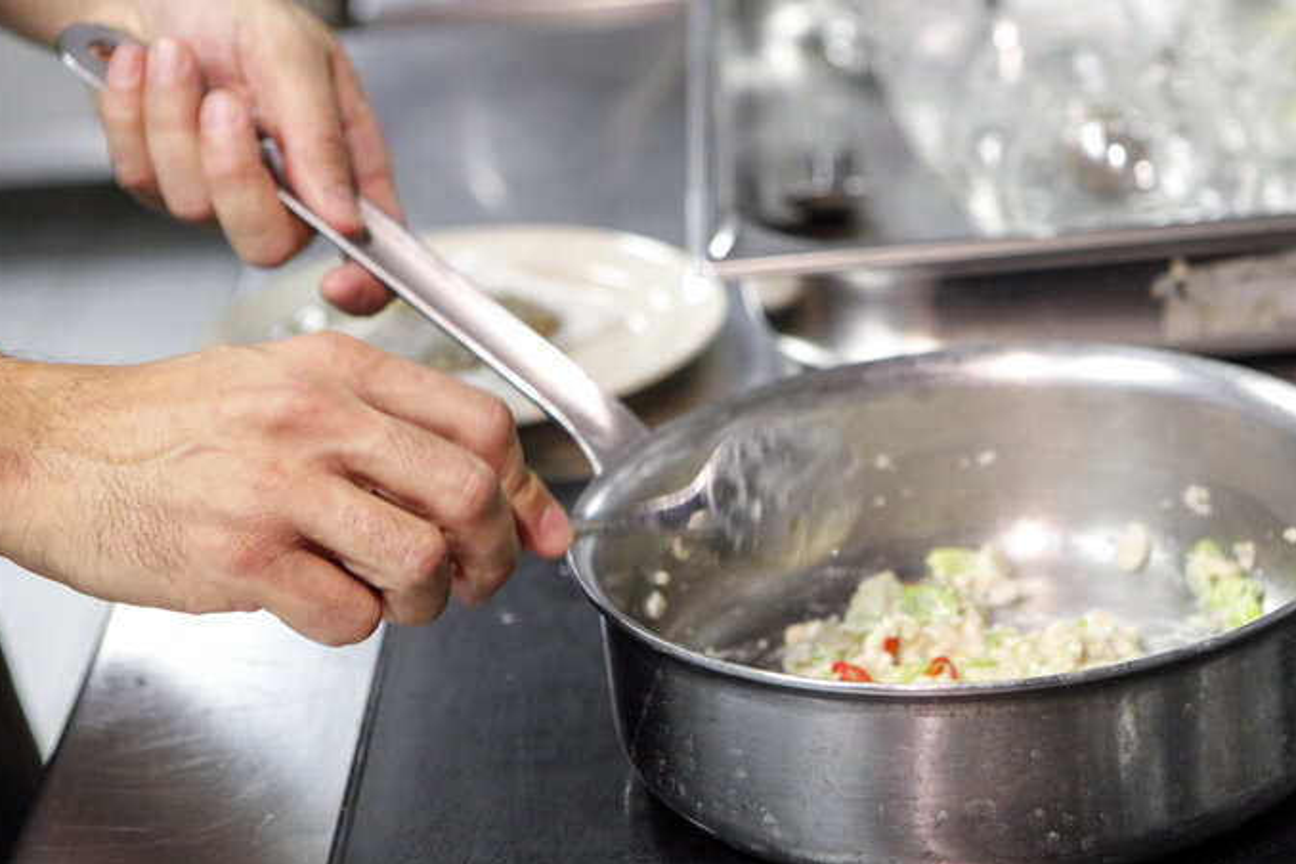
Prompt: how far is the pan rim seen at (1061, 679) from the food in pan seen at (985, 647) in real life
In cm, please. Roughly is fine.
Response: roughly 14 centimetres

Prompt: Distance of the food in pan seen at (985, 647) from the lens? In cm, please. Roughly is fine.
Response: 83 centimetres from the camera.

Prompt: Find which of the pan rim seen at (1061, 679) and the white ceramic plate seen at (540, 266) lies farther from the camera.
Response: The white ceramic plate, by depth.

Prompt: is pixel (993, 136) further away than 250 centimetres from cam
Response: no

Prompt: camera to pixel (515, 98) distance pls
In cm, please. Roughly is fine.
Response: Around 144 centimetres.

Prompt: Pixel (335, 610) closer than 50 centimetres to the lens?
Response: no

